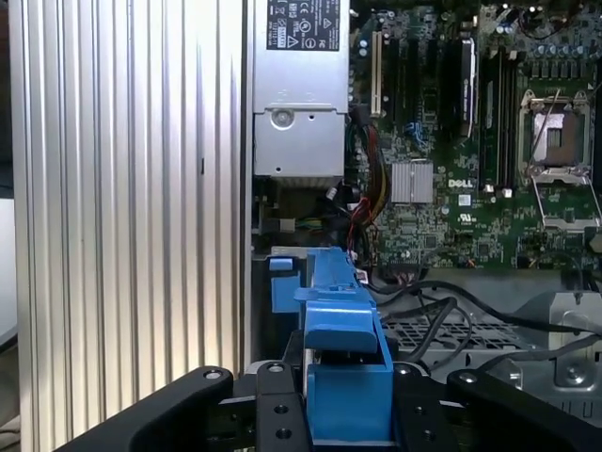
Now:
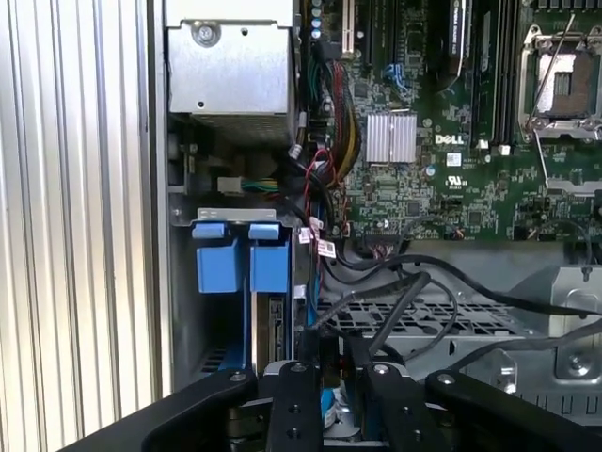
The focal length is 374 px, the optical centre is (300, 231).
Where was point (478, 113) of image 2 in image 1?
[484, 162]
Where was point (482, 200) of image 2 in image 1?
[489, 234]
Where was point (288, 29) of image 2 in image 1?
[344, 114]
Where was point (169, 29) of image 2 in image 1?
[256, 114]
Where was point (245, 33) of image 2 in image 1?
[311, 117]
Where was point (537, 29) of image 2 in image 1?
[531, 93]
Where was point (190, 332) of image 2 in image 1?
[255, 345]
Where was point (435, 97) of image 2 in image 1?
[448, 148]
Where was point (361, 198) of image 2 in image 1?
[386, 232]
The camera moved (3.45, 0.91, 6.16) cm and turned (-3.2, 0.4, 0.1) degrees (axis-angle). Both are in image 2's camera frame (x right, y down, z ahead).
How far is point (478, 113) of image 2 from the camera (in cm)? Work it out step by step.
In image 1: (484, 162)
Lens distortion: small
Corrected for the turn = (484, 162) rotated by (3.2, -0.4, -0.1) degrees = (483, 140)
Parallax in y = 140 - 113 = 27 px
Pixels from centre = 140 - 231 = -91 px
Depth = (focal length × move down - pixels from centre × move ahead) / parallax = (374 × 0.91 - (-91) × 6.16) / 27 = (340.34 - (-560.56)) / 27 = 900.9 / 27 = 33.4 cm
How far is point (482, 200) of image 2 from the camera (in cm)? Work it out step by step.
In image 1: (489, 234)
Lens distortion: small
Corrected for the turn = (489, 234) rotated by (3.2, -0.4, -0.1) degrees = (486, 213)
Parallax in y = 213 - 200 = 13 px
Pixels from centre = 213 - 231 = -18 px
Depth = (focal length × move down - pixels from centre × move ahead) / parallax = (374 × 0.91 - (-18) × 6.16) / 13 = (340.34 - (-110.88)) / 13 = 451.22 / 13 = 34.7 cm
